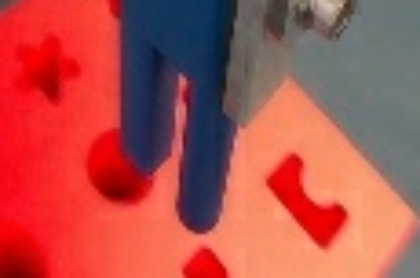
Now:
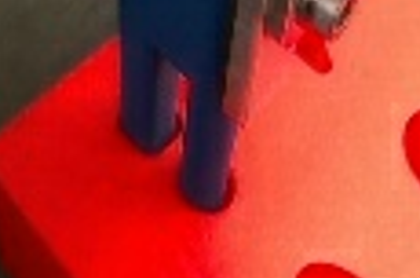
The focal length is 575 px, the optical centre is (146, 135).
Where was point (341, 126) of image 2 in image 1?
[54, 137]
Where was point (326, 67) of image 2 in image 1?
[61, 96]
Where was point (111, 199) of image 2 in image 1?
out of view
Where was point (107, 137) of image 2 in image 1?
out of view
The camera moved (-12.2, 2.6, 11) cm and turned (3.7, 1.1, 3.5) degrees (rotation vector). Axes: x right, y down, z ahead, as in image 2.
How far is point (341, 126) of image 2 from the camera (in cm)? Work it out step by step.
Match in image 1: (54, 137)
Lens distortion: small
Without the rotation = (54, 137) rotated by (-3.7, -1.1, -3.5) degrees = (44, 180)
Disparity in x = 44 − 341 = -297 px
Pixels from centre = 44 − 146 = -102 px
Depth = (focal length × move right − pixels from centre × move ahead) / disparity = (575 × (-12.2) − (-102) × 11) / (-297) = (-7015 − (-1122)) / (-297) = -5893 / (-297) = 19.8 cm
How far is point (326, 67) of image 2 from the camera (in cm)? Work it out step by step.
Match in image 1: (61, 96)
Lens distortion: small, but non-square pixels can throw off triangulation
Estimated depth ≈ 21.4 cm
